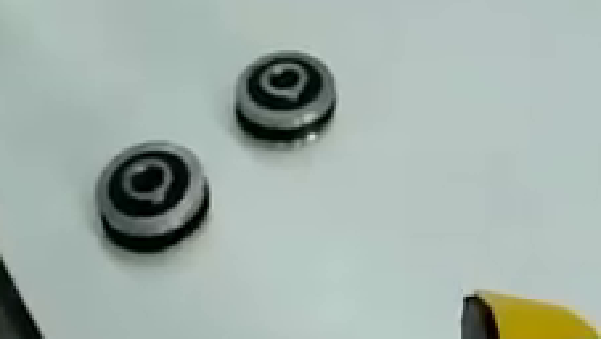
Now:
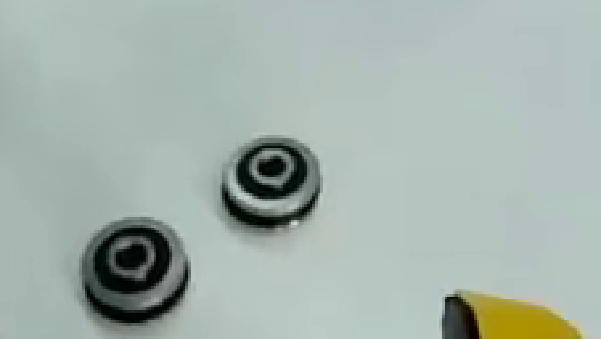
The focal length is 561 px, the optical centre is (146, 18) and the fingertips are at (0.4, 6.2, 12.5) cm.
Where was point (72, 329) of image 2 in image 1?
[90, 263]
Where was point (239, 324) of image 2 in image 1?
[260, 247]
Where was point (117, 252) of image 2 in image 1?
[133, 177]
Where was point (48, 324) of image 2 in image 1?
[64, 261]
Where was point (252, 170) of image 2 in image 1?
[265, 84]
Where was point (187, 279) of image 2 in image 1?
[207, 199]
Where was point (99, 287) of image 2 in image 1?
[115, 214]
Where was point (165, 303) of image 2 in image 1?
[185, 225]
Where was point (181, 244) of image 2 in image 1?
[198, 165]
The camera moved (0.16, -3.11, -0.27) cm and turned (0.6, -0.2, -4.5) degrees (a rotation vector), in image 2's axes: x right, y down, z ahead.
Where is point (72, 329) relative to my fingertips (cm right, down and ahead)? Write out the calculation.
Same point in image 1: (90, 263)
Lens distortion: too large to triangulate
Depth ≈ 20.0 cm
Right of the camera ≈ -3.0 cm
Down from the camera ≈ 12.5 cm
From the fingertips = (right, down, depth) - fingertips = (-3.0, 12.5, 20.0) - (0.4, 6.2, 12.5) = (-3.4, 6.3, 7.5) cm
Would closing now pinch that exact spot? no
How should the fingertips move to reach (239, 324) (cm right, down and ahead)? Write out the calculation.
Same point in image 1: (260, 247)
Lens distortion: too large to triangulate
Depth ≈ 19.3 cm
Right of the camera ≈ 3.6 cm
Down from the camera ≈ 11.9 cm
From the fingertips = (right, down, depth) - fingertips = (3.6, 11.9, 19.3) - (0.4, 6.2, 12.5) = (3.2, 5.7, 6.8) cm
Would closing now pinch that exact spot? no
